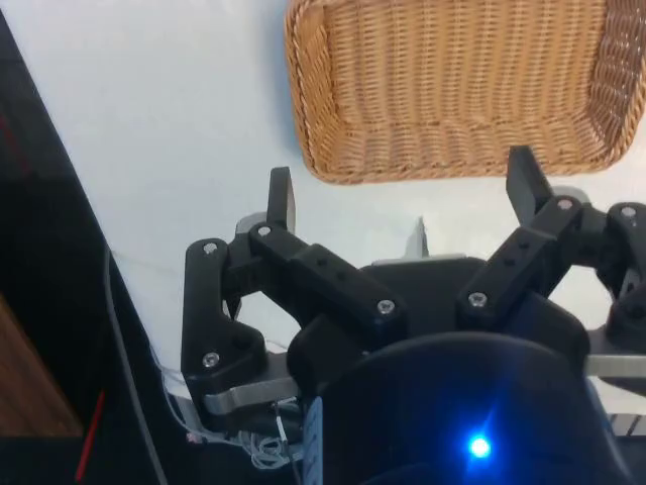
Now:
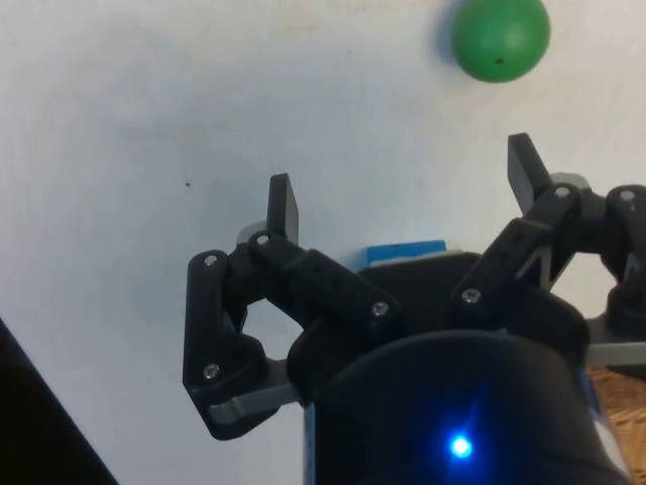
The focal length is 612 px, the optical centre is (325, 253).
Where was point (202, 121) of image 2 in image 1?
out of view
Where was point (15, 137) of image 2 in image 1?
out of view
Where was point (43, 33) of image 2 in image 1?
out of view
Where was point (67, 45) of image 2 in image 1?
out of view
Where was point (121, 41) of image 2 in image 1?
out of view
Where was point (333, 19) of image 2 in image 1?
out of view
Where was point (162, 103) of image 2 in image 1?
out of view
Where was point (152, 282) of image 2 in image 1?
out of view
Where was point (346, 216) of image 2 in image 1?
out of view
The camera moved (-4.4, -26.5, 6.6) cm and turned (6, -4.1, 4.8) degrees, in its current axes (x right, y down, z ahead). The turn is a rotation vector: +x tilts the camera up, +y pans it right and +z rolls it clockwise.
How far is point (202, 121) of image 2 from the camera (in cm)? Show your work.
Match in image 1: out of view, so can't triangulate
Estimated depth ≈ 34.0 cm
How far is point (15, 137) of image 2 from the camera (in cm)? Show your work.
Match in image 1: out of view, so can't triangulate
Estimated depth ≈ 35.0 cm
